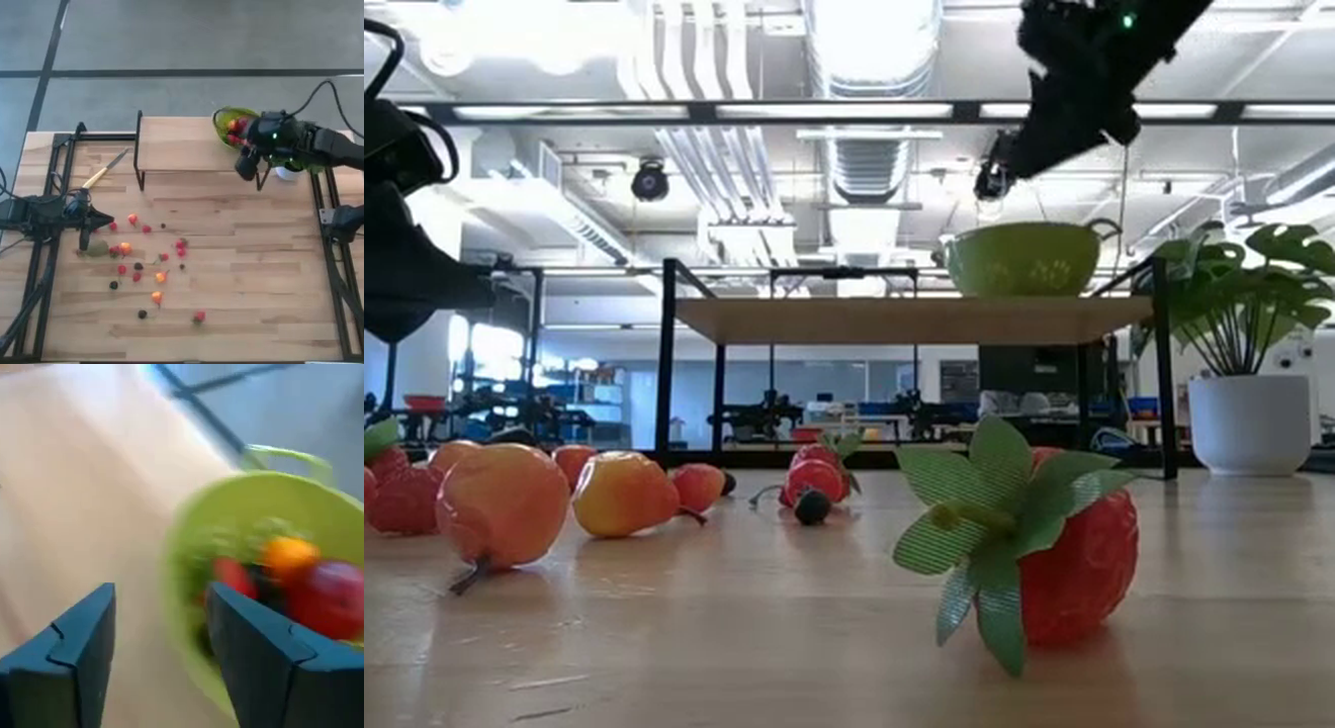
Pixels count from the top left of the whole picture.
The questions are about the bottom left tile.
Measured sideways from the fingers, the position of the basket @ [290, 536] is 94 mm to the right.
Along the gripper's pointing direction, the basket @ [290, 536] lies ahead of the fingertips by 112 mm.
